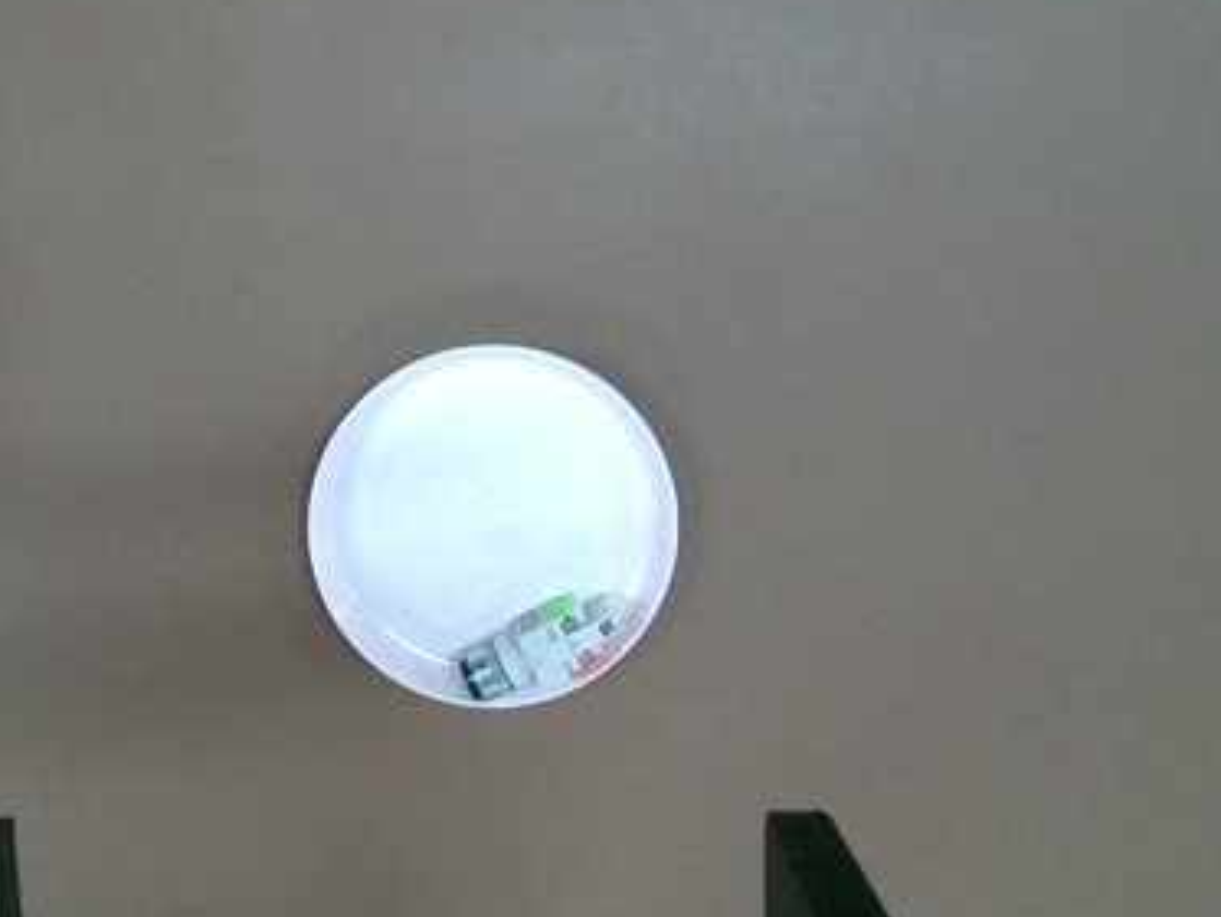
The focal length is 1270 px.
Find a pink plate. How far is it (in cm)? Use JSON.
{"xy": [482, 489], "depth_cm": 64.6}
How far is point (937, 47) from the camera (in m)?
0.62
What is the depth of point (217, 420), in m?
0.65
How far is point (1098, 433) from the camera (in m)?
0.64
